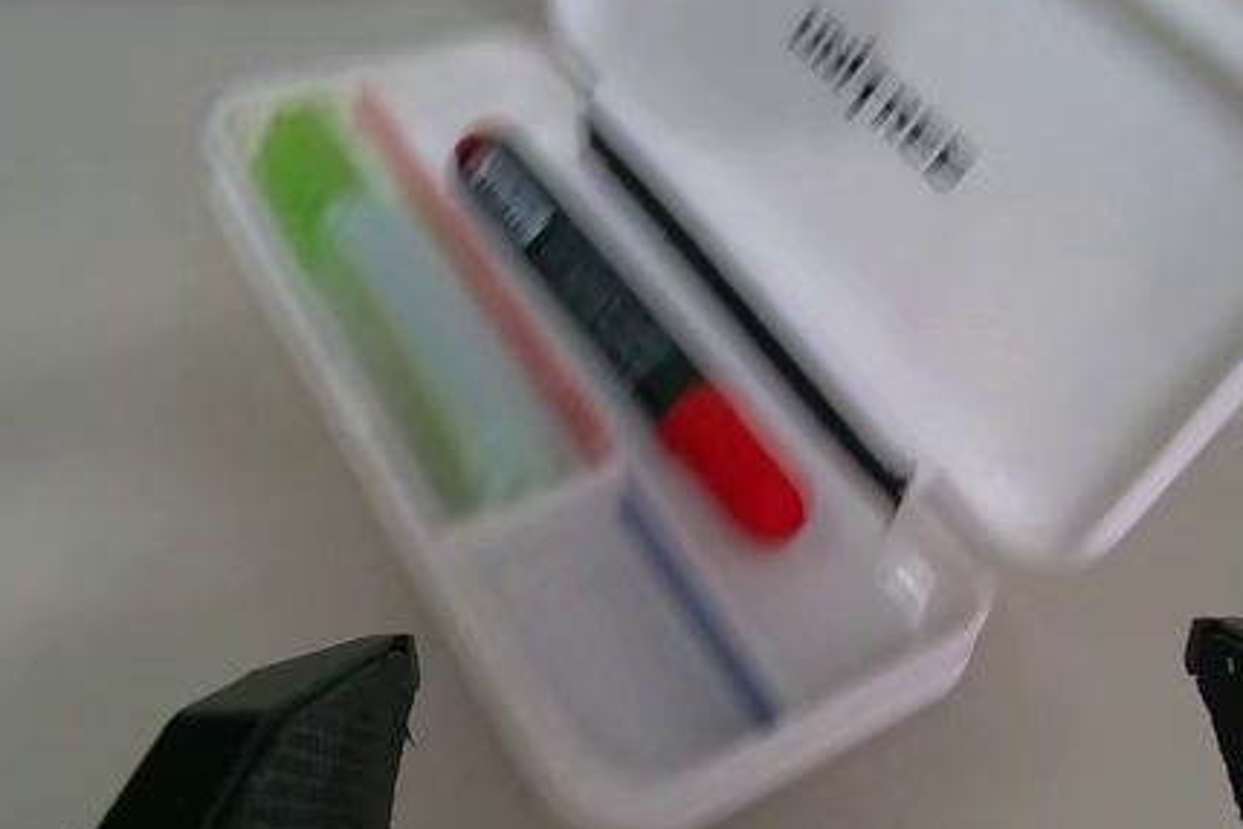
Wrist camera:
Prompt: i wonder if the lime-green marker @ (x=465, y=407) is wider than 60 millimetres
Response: no

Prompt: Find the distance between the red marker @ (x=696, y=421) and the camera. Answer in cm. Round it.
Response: 22 centimetres

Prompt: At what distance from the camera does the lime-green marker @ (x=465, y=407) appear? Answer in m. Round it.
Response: 0.21 metres

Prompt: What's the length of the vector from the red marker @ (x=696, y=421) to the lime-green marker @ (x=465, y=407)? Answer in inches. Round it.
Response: 2 inches

